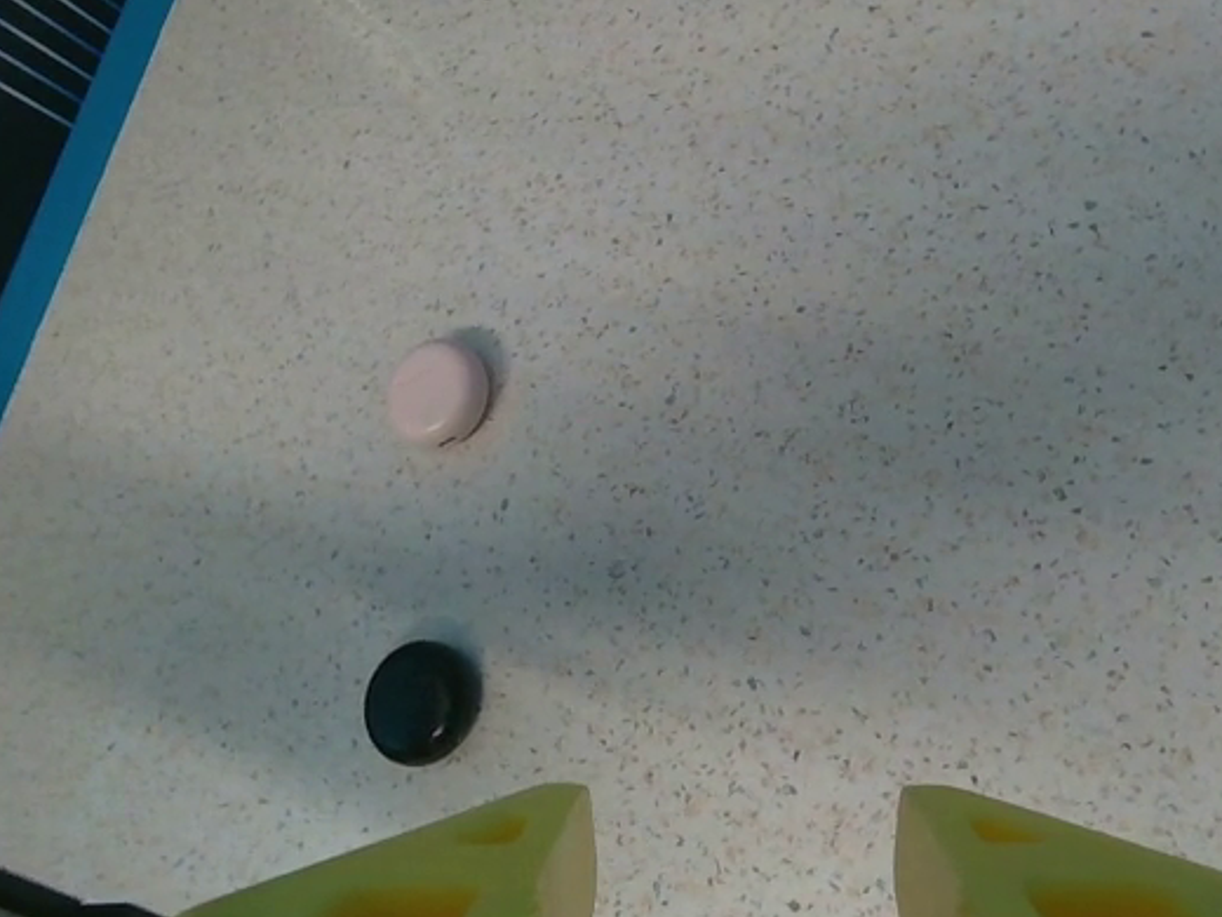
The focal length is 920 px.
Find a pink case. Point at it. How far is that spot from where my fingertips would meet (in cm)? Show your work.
Where the fingertips would meet: pixel (743, 831), depth ≈ 9.3 cm
Pink case: pixel (438, 391), depth ≈ 39.7 cm
Forward = object depth − fingertip depth = 39.7 − 9.3 = 30.4 cm
Right of the fingertips ≈ -12.7 cm
Down from the fingertips ≈ -7.7 cm
Straight-line distance = √(forward² + right² + down²) = √(30.4² + (-12.7)² + (-7.7)²) = 33.8 cm
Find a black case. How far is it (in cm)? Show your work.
Location: (419, 699)
Opposite edges: (424, 640), (424, 765)
Apparent size = 765 − 640 = 125 px
Actual size ≈ 4.8 cm
Distance from the camera = focal length × actual size / apparent size = 920 × 4.8 / 125 = 35.3 cm
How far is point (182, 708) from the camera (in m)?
0.44
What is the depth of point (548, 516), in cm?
38.1
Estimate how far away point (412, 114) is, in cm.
48.1
